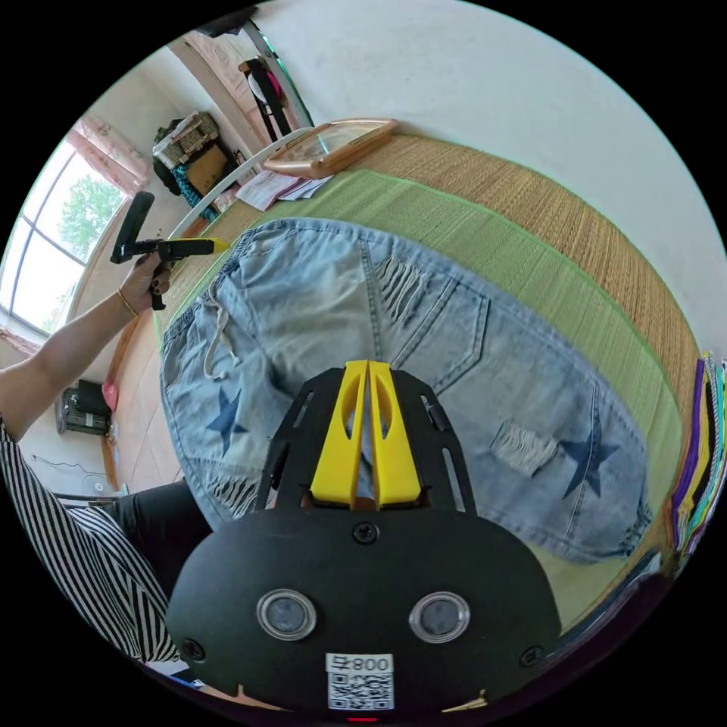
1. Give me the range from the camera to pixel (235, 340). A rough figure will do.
0.39 m
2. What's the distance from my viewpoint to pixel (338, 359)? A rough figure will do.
0.30 m
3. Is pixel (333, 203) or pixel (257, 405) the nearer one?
Pixel (257, 405)
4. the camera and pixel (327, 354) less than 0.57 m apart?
Yes
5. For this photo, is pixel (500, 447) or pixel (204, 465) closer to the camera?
Pixel (500, 447)
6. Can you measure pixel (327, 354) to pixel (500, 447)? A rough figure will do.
0.28 m
